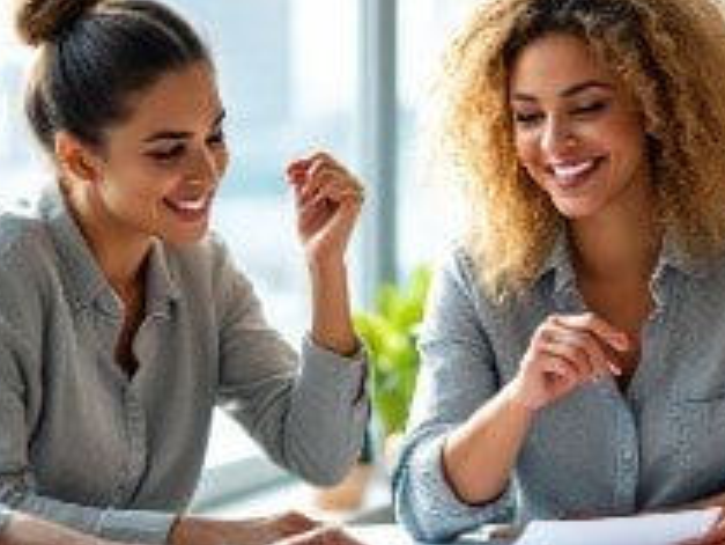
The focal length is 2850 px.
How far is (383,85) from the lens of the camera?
16.8ft

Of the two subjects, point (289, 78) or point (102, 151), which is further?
point (289, 78)

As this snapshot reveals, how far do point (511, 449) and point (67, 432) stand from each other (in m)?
0.45

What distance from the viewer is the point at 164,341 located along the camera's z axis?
3017mm

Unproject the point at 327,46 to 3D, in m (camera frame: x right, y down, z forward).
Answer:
(-0.06, -0.39, 4.99)

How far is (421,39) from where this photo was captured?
214 inches

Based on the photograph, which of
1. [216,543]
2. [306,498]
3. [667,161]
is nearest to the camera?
[216,543]

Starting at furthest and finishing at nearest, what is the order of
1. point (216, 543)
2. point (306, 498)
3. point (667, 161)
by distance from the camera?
point (306, 498)
point (667, 161)
point (216, 543)

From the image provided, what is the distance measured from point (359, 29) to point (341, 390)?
82.6 inches

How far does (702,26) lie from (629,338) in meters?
0.38

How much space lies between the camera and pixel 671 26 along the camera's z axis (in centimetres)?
320

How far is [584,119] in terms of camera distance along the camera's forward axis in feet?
10.2

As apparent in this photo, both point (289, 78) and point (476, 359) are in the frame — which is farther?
point (289, 78)

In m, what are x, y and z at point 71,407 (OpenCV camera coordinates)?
(-0.29, 0.14, 2.88)

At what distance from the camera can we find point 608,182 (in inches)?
122

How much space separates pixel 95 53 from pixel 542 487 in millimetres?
663

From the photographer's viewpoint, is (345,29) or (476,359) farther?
(345,29)

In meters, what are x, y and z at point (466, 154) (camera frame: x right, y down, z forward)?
(0.12, -0.13, 3.20)

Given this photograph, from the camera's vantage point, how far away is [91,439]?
2.90 meters

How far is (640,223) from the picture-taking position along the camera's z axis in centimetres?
318

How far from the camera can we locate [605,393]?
3.04m

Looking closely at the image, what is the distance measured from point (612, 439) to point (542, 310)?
0.17m

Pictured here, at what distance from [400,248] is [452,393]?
7.63 ft
